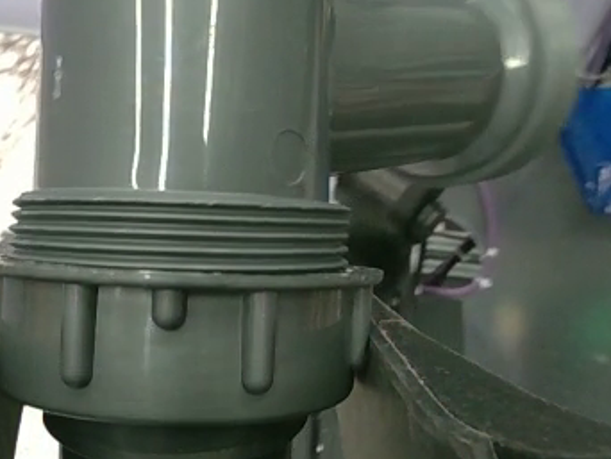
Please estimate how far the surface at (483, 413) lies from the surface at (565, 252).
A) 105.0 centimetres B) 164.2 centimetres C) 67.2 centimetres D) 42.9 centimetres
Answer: C
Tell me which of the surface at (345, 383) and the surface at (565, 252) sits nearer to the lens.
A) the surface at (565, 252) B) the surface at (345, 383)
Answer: B
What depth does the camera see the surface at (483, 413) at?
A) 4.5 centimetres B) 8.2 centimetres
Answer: B
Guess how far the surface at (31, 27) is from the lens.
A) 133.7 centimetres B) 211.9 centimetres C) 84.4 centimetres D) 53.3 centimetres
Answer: C
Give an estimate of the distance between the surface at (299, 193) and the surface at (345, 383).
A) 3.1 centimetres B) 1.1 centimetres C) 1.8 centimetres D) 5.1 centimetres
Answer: A
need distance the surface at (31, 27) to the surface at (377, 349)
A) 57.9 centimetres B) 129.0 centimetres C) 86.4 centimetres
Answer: C
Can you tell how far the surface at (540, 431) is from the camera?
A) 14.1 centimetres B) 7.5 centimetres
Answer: B
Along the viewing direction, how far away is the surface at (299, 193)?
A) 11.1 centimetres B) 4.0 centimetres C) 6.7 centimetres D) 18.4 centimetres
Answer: A
